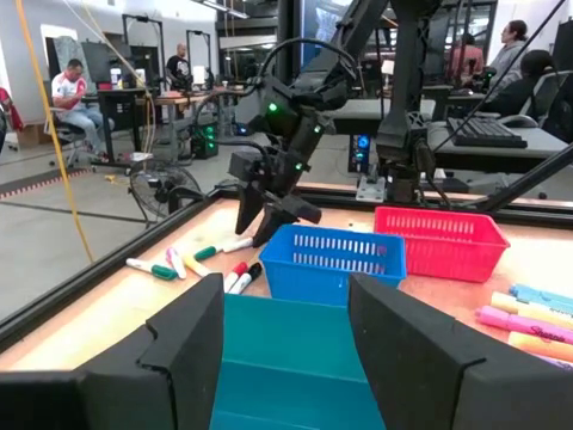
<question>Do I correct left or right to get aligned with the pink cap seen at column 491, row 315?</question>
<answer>Right.</answer>
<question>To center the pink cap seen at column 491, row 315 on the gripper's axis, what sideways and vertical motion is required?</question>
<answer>Right: 9.4 inches / down: 6.7 inches.</answer>
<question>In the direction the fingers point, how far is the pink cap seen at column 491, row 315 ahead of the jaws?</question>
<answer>9.3 inches.</answer>
